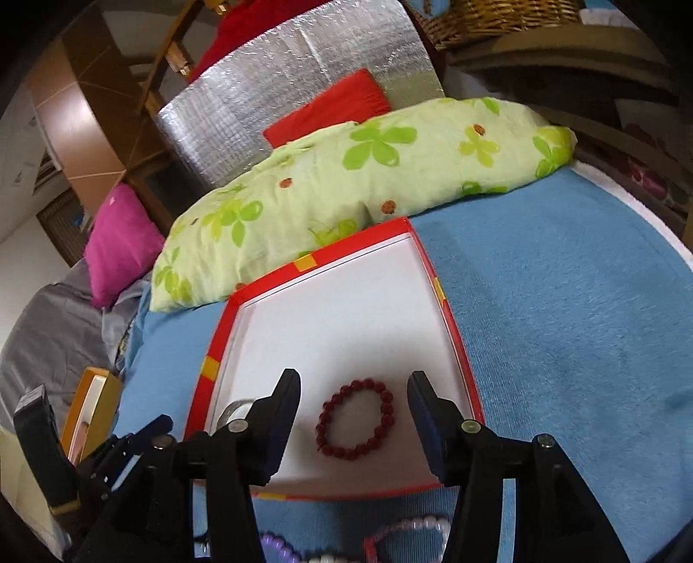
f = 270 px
> Guess how far the red beads at (x=355, y=419) is from the lens.
approximately 18.5 cm
> How far away from the viewer does the bed at (x=563, y=325) sit?
approximately 16.0 cm
> Is the spot at (x=165, y=412) in front of the spot at (x=167, y=230), as seen from the camera?
yep
> What's the range from the camera to the spot at (x=527, y=204)?
approximately 26.5 cm
> Which has the larger depth value, the spot at (x=392, y=392) or the spot at (x=521, y=254)?
the spot at (x=521, y=254)
> Give an estimate of the distance between the bed at (x=563, y=325) and the red beads at (x=355, y=419).
approximately 17.9 cm
> The spot at (x=167, y=230) from the spot at (x=165, y=412), distance?
approximately 75.9 cm
> What's the range from the camera to the spot at (x=362, y=337)?
approximately 23.5 cm
